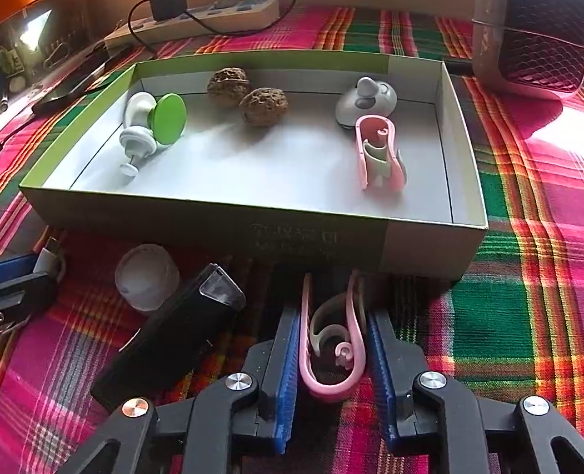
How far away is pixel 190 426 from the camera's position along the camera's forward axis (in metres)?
0.065

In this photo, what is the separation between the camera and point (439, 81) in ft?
0.645

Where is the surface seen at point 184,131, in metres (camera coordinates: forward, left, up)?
(0.219, 0.075, 0.071)

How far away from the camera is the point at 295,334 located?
104 mm

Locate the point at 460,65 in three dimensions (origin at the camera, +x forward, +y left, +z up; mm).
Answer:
(254, -149, 156)

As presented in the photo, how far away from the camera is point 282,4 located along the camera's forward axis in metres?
0.426

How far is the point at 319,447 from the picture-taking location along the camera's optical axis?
101 millimetres

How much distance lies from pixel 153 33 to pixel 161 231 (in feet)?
1.232

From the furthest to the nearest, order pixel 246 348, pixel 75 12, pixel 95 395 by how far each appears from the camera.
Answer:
pixel 75 12
pixel 246 348
pixel 95 395

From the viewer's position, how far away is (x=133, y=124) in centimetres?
19.8

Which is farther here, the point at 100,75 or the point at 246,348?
the point at 100,75

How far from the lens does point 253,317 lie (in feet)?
0.439

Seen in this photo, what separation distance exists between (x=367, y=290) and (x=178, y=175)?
0.126 metres

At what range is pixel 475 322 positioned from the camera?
12.0cm

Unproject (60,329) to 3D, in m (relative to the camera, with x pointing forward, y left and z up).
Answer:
(0.137, 0.116, -0.045)

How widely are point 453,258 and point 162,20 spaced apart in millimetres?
473

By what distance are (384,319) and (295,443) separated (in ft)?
0.175

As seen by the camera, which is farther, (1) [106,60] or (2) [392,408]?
(1) [106,60]

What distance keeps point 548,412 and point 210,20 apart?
45.9 cm

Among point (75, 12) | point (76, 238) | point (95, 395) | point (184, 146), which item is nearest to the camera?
point (95, 395)

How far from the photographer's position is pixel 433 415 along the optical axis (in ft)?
0.222

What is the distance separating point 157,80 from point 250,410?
0.260 metres

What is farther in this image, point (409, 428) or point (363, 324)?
point (363, 324)
